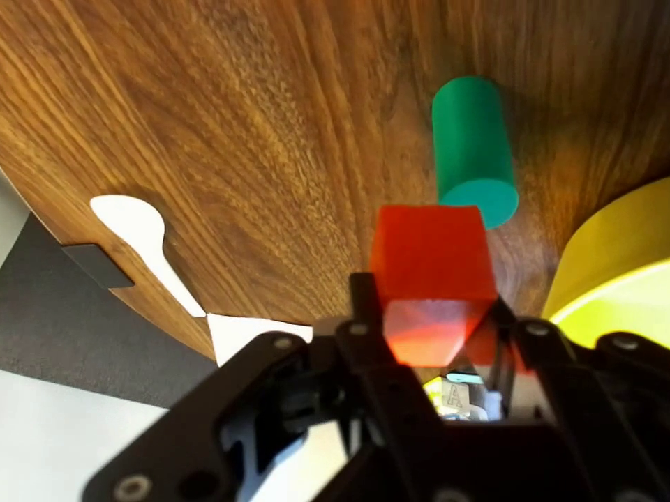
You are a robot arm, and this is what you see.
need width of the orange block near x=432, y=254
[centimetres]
around 3.2cm
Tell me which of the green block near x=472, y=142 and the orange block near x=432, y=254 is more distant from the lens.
the green block
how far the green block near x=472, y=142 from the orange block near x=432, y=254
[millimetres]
around 69mm
